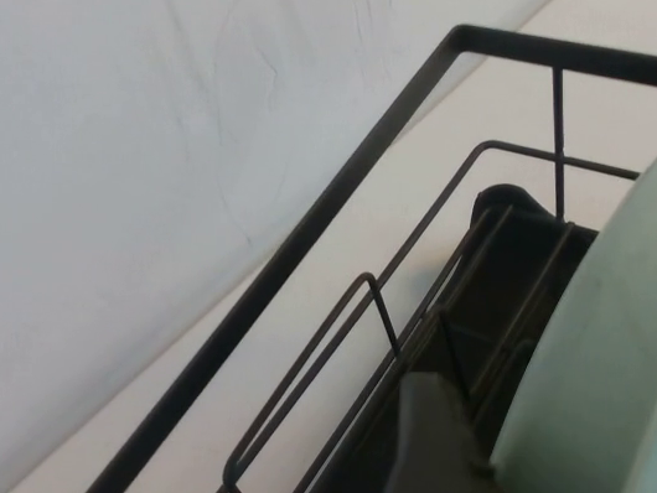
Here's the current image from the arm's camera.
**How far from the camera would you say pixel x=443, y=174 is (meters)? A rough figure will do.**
It's roughly 0.47 meters from the lens.

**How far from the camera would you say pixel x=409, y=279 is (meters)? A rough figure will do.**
It's roughly 0.42 meters from the lens.

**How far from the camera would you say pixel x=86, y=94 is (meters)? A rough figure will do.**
It's roughly 0.35 meters from the lens.

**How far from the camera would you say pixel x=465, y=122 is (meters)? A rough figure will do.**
It's roughly 0.49 meters from the lens.

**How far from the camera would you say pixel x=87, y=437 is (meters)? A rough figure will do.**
It's roughly 0.44 meters from the lens.

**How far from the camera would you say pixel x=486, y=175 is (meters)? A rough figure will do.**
It's roughly 0.45 meters from the lens.

